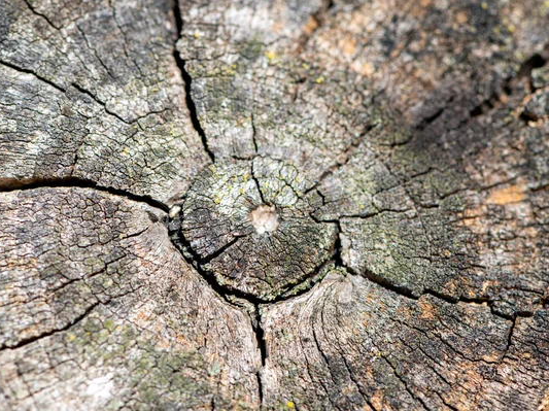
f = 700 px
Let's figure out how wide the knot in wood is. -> 4.5 cm
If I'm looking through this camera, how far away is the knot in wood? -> 20.8 cm
